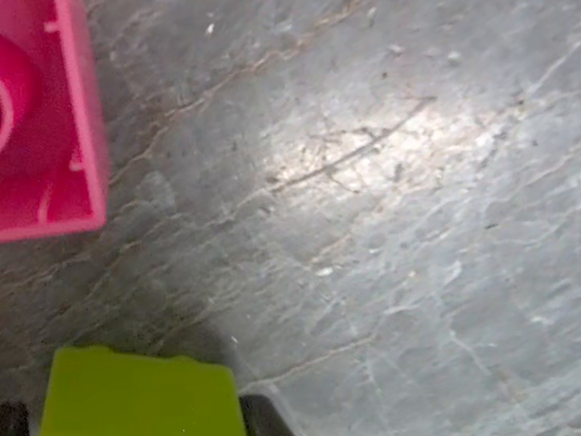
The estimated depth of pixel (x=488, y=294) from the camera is 4.5 inches.
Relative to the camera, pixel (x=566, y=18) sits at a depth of 3.8 inches.
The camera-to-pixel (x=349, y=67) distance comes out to 3.5 inches.
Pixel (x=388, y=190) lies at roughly 4.0 inches from the camera.
